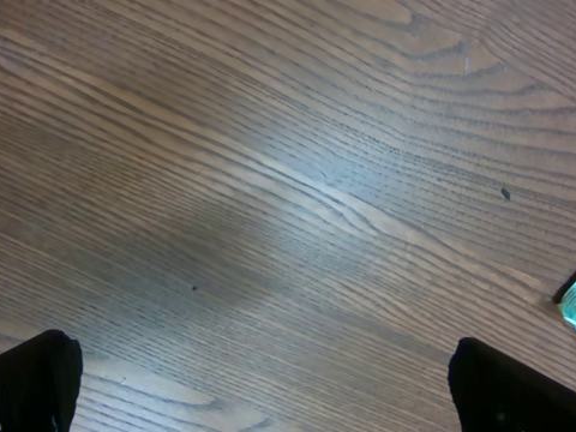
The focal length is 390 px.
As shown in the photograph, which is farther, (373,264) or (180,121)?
(373,264)

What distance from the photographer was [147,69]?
0.23m

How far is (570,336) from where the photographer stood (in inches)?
11.76

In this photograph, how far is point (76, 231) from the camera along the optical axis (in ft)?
0.77

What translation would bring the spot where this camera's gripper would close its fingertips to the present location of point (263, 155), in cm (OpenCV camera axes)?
(-0.9, -7.3, 15.3)

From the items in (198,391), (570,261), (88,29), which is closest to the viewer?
(88,29)

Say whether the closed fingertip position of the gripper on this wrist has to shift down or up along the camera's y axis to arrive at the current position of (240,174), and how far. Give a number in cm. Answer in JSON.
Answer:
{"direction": "up", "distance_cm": 6.0}

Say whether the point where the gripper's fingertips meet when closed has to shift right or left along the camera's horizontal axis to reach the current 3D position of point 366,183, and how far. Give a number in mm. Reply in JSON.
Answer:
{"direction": "right", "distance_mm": 59}

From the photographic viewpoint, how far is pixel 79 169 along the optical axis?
0.23 m

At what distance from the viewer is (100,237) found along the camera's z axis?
238 mm

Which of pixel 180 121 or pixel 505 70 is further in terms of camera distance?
pixel 505 70

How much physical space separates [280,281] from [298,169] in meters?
0.07

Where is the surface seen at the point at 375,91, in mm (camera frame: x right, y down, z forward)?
(55, -80, 255)

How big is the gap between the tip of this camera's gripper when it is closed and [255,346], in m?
0.18

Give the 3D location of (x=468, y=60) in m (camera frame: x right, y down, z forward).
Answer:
(0.118, -0.102, 0.262)

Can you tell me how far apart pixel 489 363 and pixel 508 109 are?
9.34 inches

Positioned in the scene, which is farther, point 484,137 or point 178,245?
point 484,137

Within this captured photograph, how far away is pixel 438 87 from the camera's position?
0.856ft

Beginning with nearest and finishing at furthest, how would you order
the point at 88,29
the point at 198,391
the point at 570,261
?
the point at 88,29
the point at 198,391
the point at 570,261

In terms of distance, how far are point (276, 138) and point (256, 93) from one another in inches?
1.21

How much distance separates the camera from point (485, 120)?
269 mm

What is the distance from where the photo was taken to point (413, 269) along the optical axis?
0.896 feet

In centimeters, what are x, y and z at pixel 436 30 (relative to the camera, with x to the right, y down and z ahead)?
(9.5, -11.9, 25.6)

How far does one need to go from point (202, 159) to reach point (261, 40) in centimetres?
8.2

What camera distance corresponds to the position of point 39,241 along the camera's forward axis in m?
0.23

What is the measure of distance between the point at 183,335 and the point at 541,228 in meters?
0.26

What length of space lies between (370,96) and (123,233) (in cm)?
18.0
